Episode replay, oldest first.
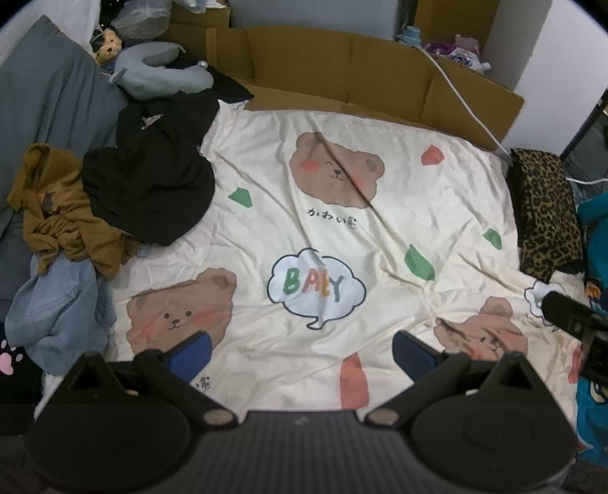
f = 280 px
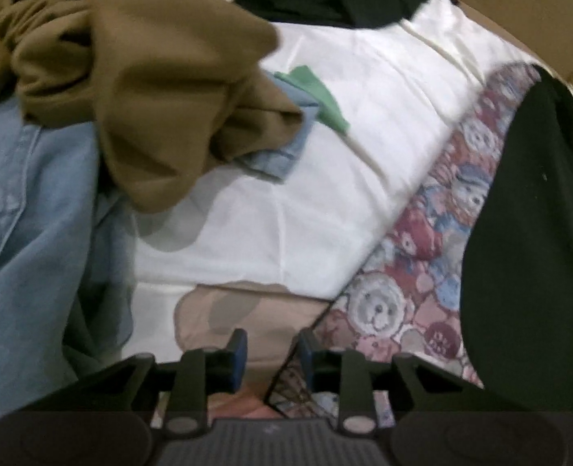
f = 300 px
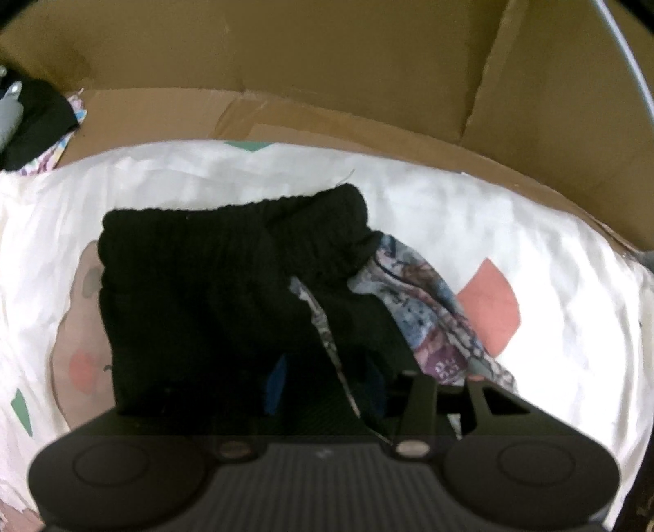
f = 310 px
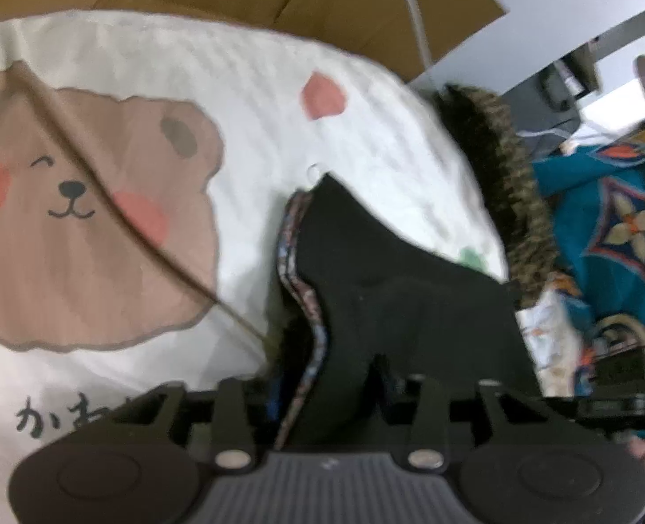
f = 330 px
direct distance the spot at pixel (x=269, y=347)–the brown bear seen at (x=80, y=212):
12.4 cm
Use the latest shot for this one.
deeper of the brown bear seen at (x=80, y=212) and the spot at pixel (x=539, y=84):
the spot at pixel (x=539, y=84)
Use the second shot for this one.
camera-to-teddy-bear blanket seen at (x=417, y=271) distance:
17.9 cm
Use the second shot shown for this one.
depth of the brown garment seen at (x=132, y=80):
10.2 cm
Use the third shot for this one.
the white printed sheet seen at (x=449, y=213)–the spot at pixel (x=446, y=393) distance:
14.1 cm
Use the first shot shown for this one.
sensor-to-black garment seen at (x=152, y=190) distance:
47.2 cm
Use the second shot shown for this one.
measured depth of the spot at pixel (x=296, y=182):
19.4 cm
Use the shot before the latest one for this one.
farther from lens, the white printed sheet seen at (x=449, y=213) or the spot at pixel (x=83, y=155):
the spot at pixel (x=83, y=155)
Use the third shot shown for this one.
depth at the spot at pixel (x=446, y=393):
8.5 cm
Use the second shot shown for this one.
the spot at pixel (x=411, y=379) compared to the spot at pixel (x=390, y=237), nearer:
the spot at pixel (x=411, y=379)
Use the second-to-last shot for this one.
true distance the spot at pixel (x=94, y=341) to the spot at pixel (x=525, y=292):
32.5 cm
